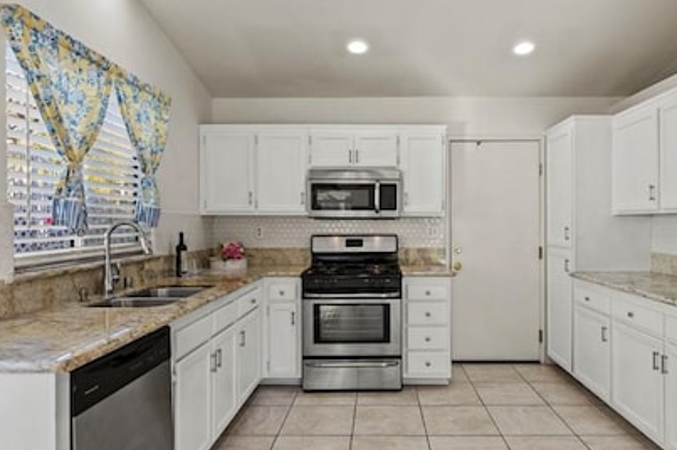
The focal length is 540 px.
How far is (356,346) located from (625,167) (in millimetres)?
2352

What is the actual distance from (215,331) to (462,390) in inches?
80.8

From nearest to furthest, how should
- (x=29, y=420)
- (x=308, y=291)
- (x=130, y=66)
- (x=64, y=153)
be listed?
1. (x=29, y=420)
2. (x=64, y=153)
3. (x=130, y=66)
4. (x=308, y=291)

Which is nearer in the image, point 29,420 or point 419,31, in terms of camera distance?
point 29,420

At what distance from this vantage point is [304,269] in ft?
14.7

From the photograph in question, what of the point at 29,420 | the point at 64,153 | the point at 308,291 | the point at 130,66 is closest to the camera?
the point at 29,420

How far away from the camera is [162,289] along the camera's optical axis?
331 cm

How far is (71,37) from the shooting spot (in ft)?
8.77

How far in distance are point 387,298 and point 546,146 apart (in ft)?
6.55

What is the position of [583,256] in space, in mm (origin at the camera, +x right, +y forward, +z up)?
(1850, 3929, -234)

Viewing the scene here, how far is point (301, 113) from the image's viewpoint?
4.91 meters

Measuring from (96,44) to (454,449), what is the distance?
2.94m

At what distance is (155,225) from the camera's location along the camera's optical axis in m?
3.63

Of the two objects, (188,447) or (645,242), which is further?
(645,242)

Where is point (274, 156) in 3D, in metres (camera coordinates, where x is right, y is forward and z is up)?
(-0.52, 4.53, 0.56)

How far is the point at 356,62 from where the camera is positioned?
422 cm

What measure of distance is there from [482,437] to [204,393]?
1641 mm

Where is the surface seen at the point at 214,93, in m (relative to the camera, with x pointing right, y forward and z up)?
(-1.08, 4.88, 1.16)

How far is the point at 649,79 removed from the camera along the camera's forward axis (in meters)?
4.31

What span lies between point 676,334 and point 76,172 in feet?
9.90

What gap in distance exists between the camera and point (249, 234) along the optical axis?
4880 mm

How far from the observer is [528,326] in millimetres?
4728

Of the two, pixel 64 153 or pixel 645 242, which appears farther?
pixel 645 242
